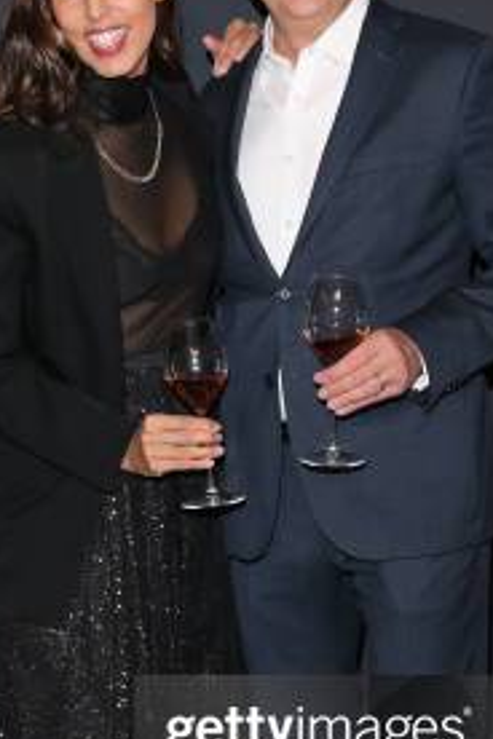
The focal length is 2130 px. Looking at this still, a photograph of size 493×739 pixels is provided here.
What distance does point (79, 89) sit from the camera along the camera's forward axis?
3078 millimetres

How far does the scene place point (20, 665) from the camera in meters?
3.09

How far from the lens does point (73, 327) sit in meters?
3.03

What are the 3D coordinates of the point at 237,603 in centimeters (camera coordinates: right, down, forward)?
(-1, 36, 323)

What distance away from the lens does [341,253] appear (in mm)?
3043

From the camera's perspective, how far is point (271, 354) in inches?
121

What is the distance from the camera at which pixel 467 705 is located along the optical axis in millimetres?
3254

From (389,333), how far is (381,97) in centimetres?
37

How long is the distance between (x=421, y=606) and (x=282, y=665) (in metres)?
0.28

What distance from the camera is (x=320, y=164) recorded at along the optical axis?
3084mm

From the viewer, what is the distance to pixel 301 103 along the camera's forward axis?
10.4ft

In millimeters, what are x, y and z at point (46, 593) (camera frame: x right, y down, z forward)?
(-287, 321, 3044)

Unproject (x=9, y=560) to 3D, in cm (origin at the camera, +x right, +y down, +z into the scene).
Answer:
(-34, 28, 306)

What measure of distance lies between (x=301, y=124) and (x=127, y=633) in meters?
0.79

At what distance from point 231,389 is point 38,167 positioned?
0.43 metres

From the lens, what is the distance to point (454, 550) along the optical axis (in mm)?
3073

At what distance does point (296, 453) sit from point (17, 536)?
42 centimetres

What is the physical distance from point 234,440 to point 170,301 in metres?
0.23
